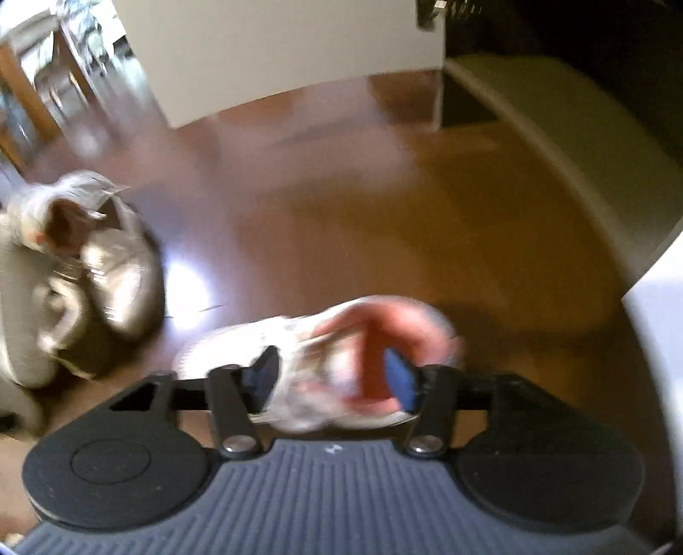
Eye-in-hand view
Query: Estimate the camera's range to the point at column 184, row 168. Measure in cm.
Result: Around 49.6 centimeters.
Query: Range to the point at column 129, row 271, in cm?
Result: Around 32.2 centimeters.
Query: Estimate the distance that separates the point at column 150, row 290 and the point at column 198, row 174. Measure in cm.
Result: Around 24.1 centimeters.
